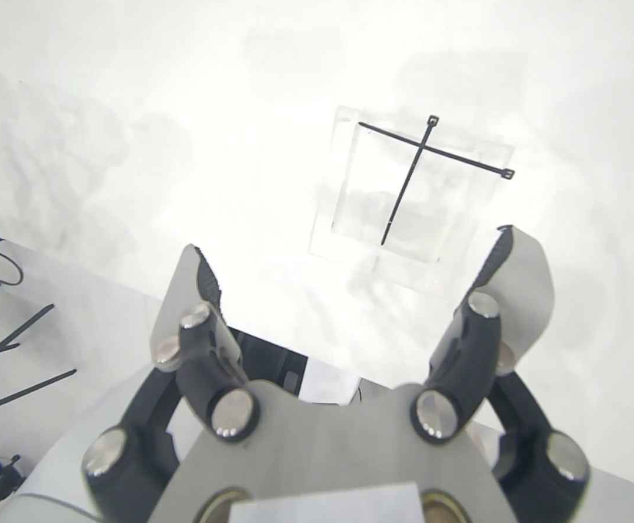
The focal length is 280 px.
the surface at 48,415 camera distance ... 116.0 in
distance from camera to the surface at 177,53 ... 7.6 in
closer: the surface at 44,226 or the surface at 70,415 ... The surface at 44,226
